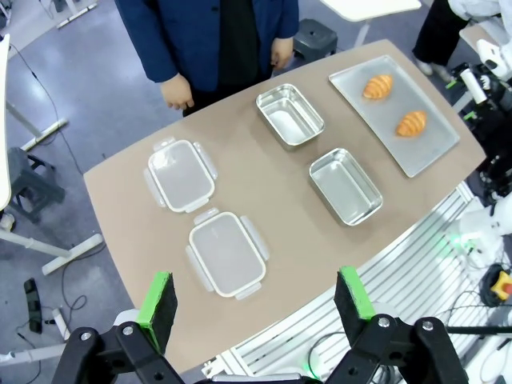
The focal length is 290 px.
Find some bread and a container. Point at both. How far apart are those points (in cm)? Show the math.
Bread: at (378, 88), depth ≈ 81.9 cm
Container: at (294, 120), depth ≈ 80.8 cm
Gap in the image plane ≈ 30.3 cm
Depth gap = 81.9 − 80.8 = 1.1 cm
Distance = √(gap in the image plane² + depth gap²) = √(30.3² + 1.1²) = 30.3 cm
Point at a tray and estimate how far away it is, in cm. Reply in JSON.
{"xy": [414, 154], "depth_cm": 78.9}
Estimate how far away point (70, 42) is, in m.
2.147
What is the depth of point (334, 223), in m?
0.712
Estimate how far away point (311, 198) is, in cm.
73.2
